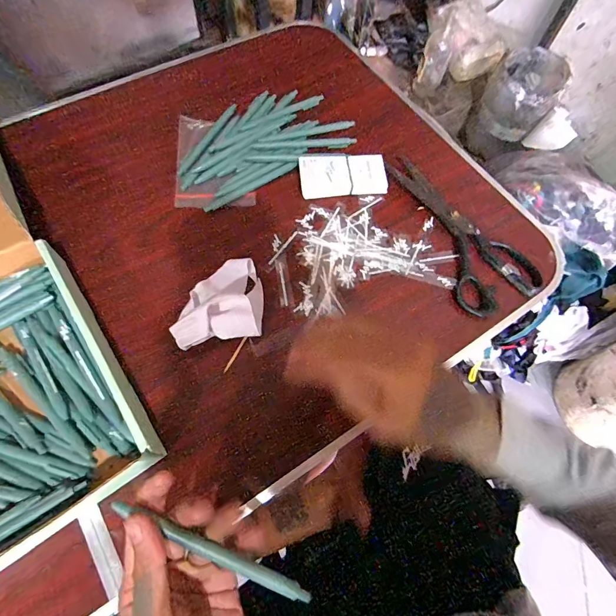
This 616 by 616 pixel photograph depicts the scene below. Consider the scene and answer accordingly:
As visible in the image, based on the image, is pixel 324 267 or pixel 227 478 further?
pixel 324 267

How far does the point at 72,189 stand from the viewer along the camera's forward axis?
1.431ft

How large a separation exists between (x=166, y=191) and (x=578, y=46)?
1325mm

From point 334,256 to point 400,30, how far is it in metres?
1.436

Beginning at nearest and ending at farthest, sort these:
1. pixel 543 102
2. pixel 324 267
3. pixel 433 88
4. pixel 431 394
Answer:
pixel 431 394 → pixel 324 267 → pixel 543 102 → pixel 433 88

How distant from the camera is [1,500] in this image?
318mm

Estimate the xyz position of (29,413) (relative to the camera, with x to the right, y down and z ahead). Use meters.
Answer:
(-0.257, 0.097, 0.344)

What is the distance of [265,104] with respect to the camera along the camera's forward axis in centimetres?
52.6

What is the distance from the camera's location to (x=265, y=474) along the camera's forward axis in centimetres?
35.3

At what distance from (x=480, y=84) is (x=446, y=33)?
18.4cm

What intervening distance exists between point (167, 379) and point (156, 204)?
0.707 ft

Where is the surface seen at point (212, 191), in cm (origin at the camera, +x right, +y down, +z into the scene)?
(-12.0, -14.7, 46.9)

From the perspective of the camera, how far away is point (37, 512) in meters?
0.312

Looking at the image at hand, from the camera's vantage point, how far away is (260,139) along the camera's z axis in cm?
50.8

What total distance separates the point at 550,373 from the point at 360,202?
0.900 meters

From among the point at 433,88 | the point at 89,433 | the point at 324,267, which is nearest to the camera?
the point at 89,433

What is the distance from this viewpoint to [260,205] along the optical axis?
474 mm

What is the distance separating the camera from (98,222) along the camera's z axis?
0.424 metres

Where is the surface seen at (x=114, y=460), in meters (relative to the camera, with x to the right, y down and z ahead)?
(-0.175, 0.139, 0.339)

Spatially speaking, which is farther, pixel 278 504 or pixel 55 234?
pixel 55 234

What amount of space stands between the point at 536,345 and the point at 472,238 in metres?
0.712

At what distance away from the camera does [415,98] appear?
1313 millimetres
